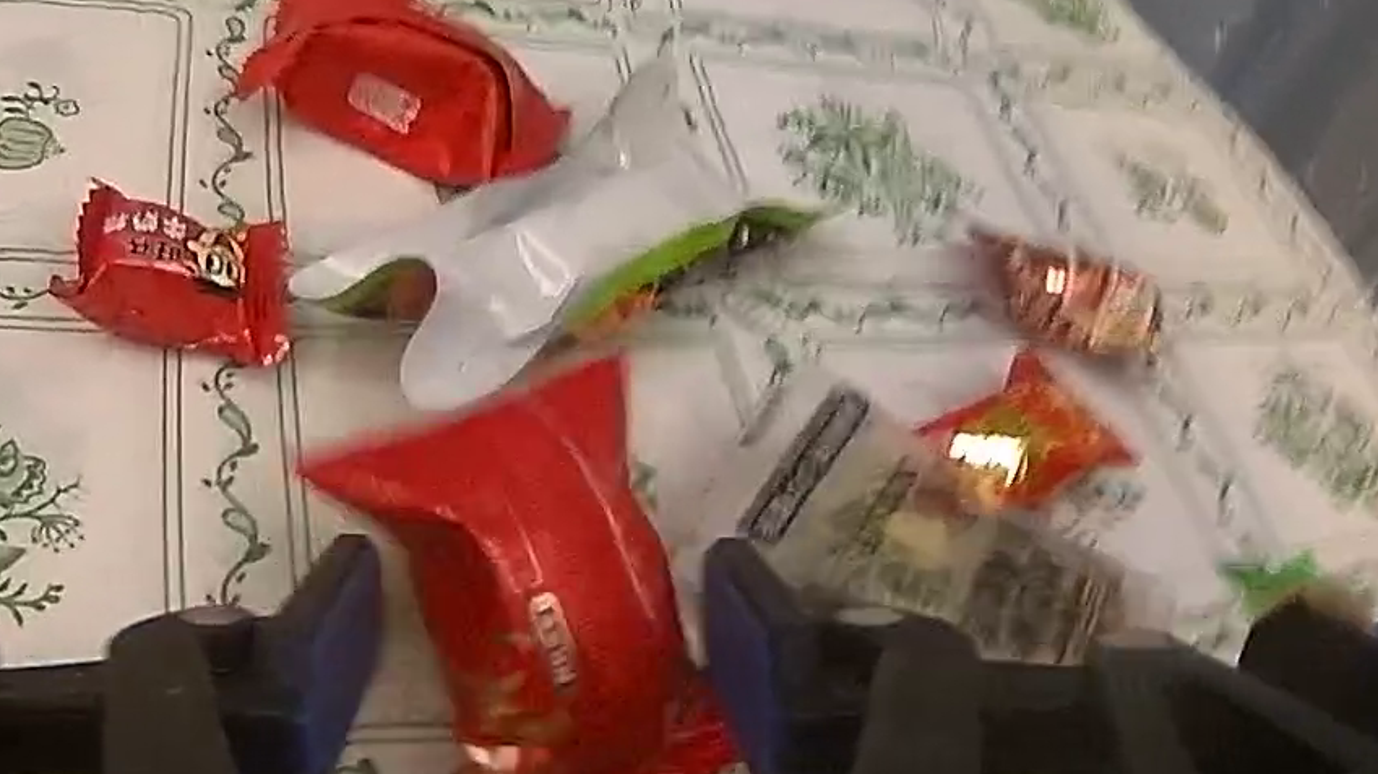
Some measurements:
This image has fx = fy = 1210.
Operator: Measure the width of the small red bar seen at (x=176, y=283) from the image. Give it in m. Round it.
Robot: 0.02 metres wide.
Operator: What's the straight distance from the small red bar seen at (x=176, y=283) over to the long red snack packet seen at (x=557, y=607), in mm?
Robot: Roughly 79 millimetres in a straight line.
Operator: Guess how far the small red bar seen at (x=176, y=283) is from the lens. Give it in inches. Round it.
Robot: It's about 7 inches away.
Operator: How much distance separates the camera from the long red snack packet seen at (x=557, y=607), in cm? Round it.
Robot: 15 centimetres from the camera.
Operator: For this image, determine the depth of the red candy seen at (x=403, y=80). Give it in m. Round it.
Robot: The red candy seen at (x=403, y=80) sits about 0.23 metres away.
